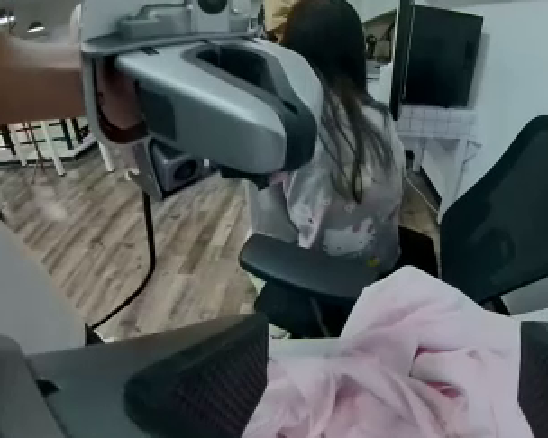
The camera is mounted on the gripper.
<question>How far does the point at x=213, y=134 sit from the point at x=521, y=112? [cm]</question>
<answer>~117.9cm.</answer>
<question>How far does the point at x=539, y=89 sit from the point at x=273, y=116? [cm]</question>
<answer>~110.2cm.</answer>
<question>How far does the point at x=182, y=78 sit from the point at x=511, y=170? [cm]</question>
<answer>~75.9cm.</answer>
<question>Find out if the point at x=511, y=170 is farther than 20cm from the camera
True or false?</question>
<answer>True.</answer>
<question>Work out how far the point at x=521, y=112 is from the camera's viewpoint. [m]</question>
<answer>~0.696m.</answer>
